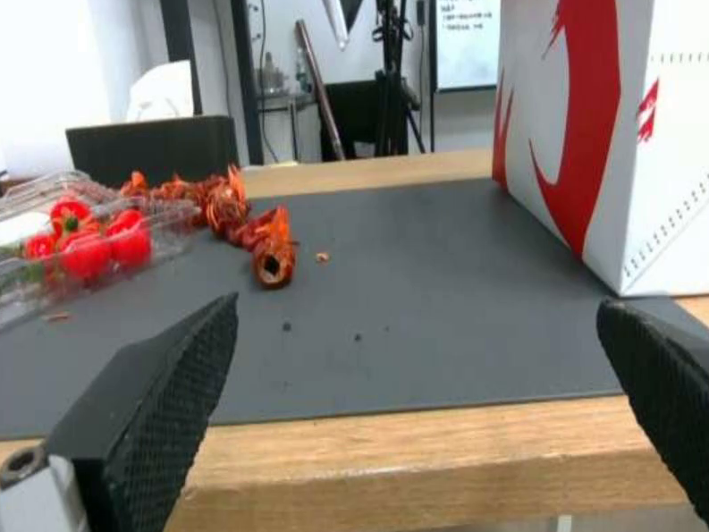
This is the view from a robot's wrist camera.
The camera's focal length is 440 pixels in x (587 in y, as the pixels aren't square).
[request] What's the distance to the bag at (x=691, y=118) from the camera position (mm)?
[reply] 202 millimeters
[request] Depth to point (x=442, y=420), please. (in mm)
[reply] 170 millimeters
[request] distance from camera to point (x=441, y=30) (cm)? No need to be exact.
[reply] 243 centimeters
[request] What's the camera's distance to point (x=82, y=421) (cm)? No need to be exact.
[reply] 8 centimeters
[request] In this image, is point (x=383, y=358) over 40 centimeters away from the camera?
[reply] no
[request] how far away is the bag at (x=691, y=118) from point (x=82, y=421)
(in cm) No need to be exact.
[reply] 26 centimeters
